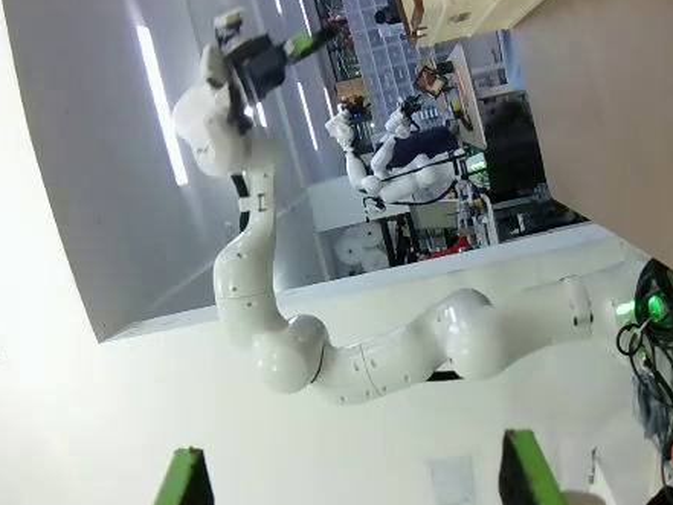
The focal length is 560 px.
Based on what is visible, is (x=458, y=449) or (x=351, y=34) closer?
(x=458, y=449)

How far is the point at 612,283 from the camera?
894mm

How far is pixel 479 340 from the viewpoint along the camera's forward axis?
0.88 m

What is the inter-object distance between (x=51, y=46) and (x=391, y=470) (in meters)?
2.35

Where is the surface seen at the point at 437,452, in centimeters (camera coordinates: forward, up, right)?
(208.6, -78.8, 40.9)

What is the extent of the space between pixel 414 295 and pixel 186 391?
0.97m

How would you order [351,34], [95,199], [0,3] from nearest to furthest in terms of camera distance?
[0,3] < [95,199] < [351,34]

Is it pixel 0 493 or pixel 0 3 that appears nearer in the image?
pixel 0 3

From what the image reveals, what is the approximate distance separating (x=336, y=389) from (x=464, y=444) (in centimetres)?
132.6

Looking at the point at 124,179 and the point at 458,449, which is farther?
the point at 124,179

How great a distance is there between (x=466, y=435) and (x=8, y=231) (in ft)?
6.71

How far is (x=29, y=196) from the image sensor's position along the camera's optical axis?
1.99 m

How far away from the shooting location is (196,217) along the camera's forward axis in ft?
10.66

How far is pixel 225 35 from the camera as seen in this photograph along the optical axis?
0.82 meters

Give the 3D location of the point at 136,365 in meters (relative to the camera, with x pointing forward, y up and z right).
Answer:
(2.101, -0.452, -0.802)

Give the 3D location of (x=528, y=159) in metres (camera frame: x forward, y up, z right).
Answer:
(2.799, 0.496, 1.019)

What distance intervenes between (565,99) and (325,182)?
4.64m

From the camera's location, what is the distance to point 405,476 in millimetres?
2124

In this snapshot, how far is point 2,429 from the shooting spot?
2285 mm

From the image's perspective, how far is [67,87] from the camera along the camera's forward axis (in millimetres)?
2235

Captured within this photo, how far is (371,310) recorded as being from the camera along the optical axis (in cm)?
202.7

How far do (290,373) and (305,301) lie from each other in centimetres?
117.2

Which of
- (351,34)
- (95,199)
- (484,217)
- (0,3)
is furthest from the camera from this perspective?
(351,34)
